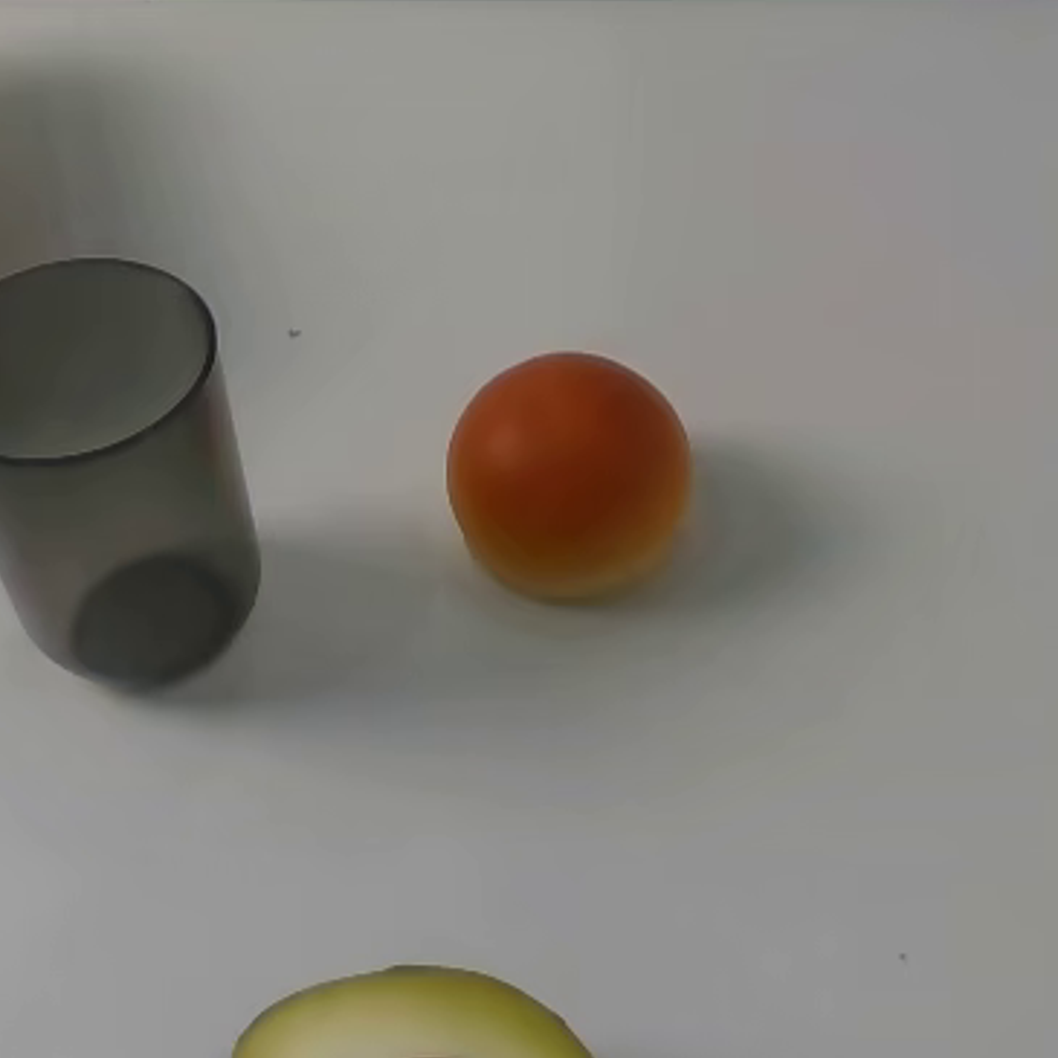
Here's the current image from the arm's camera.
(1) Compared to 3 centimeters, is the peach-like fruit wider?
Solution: Yes.
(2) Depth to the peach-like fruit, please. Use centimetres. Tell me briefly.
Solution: Approximately 43.7 centimeters.
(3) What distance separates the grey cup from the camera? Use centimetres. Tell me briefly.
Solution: 38.2 centimeters, roughly.
